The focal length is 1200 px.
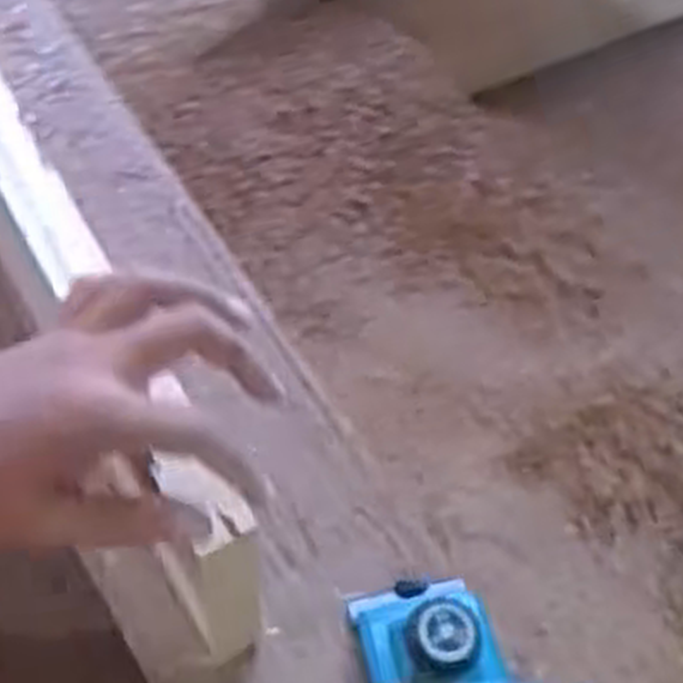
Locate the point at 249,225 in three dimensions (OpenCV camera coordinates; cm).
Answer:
(-11.7, -14.7, 150.5)

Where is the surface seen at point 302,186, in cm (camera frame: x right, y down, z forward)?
(-4.9, -19.6, 149.4)

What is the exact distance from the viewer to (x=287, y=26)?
1.496 metres

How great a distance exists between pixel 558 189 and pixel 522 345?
0.183 m

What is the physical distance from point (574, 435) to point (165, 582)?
0.608 meters

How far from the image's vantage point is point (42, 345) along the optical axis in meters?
0.502

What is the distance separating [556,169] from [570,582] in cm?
45.3

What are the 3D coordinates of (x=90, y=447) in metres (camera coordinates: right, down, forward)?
(-0.101, 0.042, 0.481)

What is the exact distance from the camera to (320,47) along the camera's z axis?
1.482 metres

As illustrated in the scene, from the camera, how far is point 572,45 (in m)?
1.327

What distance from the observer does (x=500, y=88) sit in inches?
55.12

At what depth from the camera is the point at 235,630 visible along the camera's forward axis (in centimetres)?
77.4

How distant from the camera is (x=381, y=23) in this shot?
1.438m

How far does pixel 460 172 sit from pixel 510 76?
0.413 feet

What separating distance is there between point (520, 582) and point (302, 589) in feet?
1.511

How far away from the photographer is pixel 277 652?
2.519 ft

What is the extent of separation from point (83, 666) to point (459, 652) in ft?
2.653

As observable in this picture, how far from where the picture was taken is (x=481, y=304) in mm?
1416
